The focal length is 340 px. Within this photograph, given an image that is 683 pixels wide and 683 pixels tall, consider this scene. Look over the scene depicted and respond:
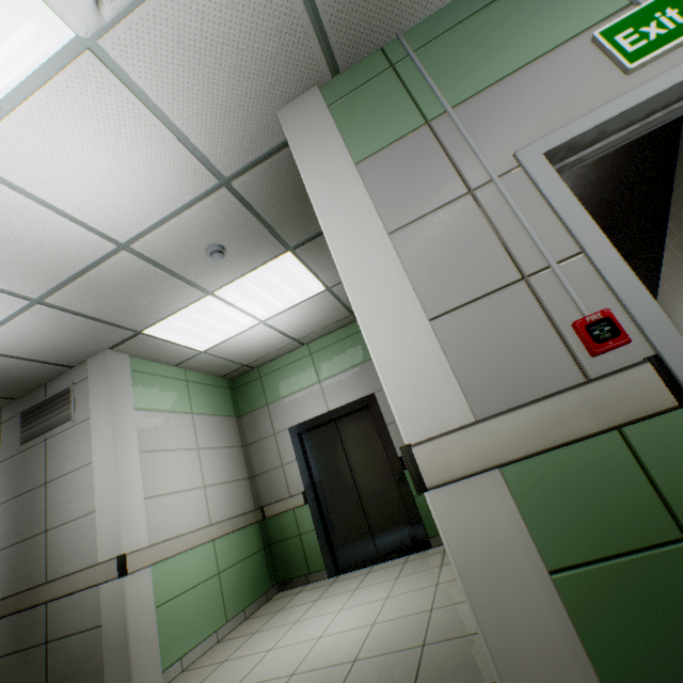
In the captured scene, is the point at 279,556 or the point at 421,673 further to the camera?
the point at 279,556

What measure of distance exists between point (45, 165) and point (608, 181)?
4.79 m

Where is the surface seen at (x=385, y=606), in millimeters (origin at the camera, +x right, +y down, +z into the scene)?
(394, 2362, 3041)

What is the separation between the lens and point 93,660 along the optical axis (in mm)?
3014

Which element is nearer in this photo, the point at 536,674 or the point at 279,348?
the point at 536,674

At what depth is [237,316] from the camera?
4.20m

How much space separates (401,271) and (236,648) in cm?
395

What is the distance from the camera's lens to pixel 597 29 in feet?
5.22

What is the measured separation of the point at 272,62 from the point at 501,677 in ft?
9.59

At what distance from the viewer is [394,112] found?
188cm

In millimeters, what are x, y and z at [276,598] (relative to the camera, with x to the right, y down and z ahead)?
(-866, 3444, 4582)

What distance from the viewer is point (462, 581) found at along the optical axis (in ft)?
3.99

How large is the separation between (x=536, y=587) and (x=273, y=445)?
4.72m

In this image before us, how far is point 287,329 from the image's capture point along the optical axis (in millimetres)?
4957

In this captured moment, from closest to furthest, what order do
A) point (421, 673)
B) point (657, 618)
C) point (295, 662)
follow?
point (657, 618) → point (421, 673) → point (295, 662)

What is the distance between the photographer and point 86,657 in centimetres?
304

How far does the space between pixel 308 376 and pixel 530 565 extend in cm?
454

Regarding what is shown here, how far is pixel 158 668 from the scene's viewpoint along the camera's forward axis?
304 centimetres

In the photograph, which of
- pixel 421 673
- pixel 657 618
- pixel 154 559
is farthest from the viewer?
pixel 154 559

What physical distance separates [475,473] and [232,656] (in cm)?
342

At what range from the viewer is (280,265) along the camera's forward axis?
3.57 meters

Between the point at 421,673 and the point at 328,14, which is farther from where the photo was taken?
the point at 421,673

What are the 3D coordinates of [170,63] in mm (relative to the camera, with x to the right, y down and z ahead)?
(-889, -1443, 1772)
